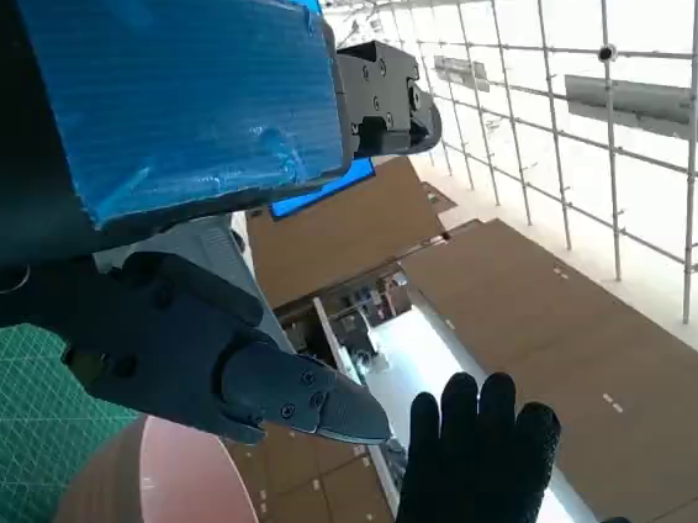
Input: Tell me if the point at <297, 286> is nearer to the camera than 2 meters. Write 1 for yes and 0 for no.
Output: 0
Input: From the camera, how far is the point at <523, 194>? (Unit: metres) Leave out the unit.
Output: 4.24
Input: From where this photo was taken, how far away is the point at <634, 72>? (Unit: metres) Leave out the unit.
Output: 2.71
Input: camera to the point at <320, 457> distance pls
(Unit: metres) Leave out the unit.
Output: 2.45
